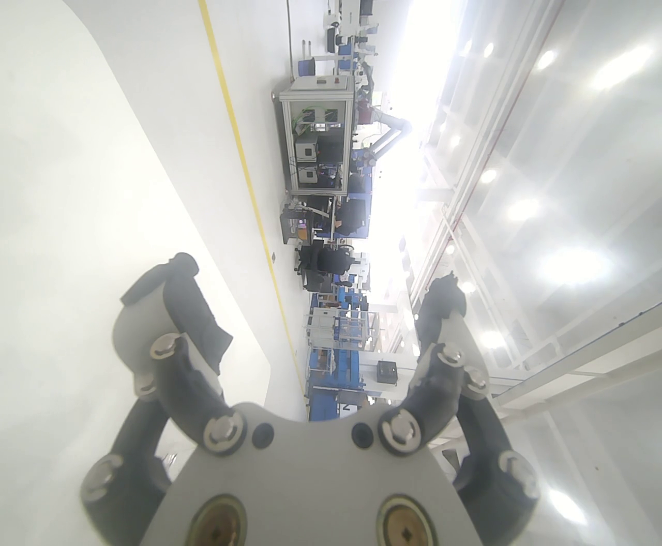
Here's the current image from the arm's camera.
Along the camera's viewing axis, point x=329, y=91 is 8.4 feet out.
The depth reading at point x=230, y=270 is 6.4 feet.
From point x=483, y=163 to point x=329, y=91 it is 24.9 feet.
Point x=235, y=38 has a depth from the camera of 5.9 feet.
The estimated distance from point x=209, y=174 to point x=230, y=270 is 2.5 feet.
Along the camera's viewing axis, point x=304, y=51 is 13.2 feet out.
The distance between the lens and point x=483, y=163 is 25.2 feet.
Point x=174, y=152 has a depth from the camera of 4.1 feet.
